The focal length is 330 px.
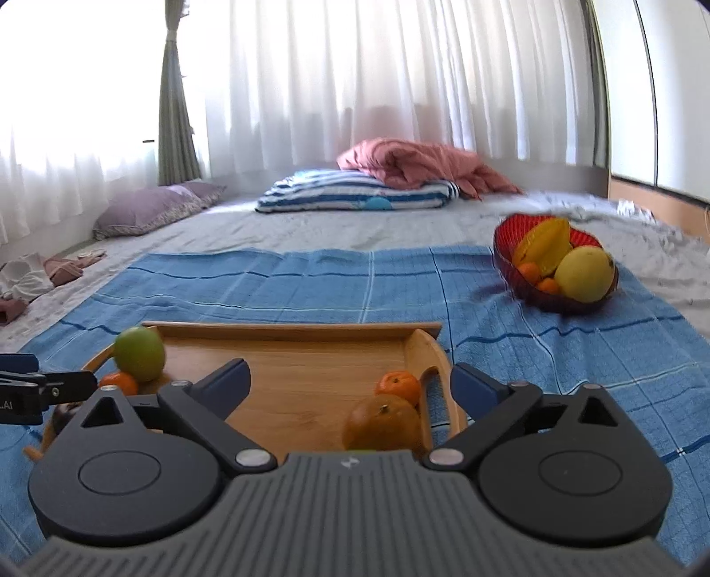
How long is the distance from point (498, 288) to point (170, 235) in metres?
0.994

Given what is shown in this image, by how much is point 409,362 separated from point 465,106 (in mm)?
1507

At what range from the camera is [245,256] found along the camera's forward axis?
633 millimetres

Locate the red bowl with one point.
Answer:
[506,262]

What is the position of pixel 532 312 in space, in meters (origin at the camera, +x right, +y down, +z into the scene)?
(0.242, 0.040, 0.395)

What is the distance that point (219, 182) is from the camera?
66.84 inches

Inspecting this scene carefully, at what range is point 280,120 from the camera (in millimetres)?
1552

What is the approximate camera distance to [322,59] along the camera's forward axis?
1388 mm

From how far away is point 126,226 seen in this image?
1108 millimetres

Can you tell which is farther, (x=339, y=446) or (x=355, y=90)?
(x=355, y=90)

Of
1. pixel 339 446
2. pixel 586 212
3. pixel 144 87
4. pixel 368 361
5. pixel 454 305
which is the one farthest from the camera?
pixel 144 87

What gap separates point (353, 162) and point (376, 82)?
1.856 ft

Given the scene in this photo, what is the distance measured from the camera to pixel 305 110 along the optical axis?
1522 mm

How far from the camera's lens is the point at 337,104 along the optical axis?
1495 mm

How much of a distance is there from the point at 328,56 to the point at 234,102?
554 mm

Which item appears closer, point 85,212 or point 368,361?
point 368,361

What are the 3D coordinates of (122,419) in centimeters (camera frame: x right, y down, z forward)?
(-5.6, 3.3, 6.1)

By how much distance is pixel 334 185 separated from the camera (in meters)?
1.145
